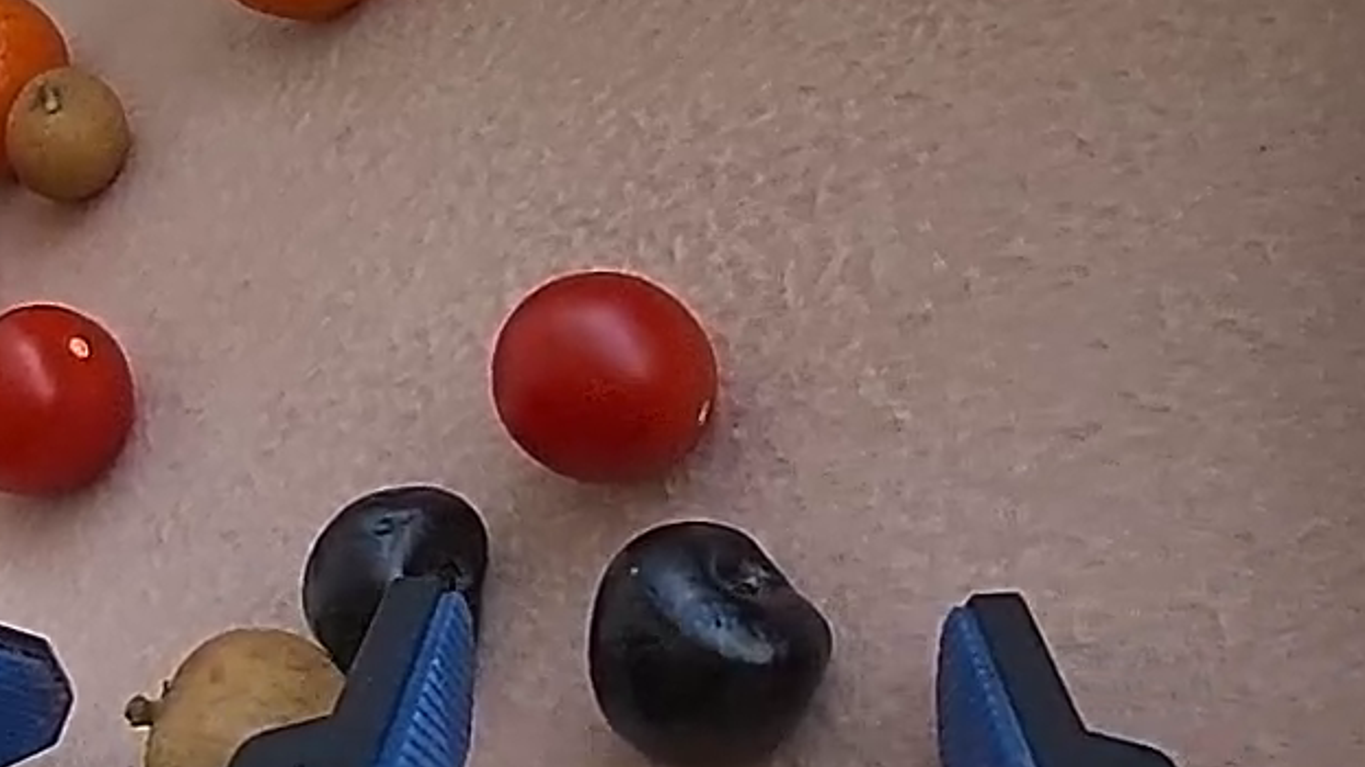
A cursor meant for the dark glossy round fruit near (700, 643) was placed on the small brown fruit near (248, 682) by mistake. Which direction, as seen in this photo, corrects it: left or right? Right.
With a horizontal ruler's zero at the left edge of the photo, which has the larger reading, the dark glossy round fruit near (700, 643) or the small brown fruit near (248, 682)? The dark glossy round fruit.
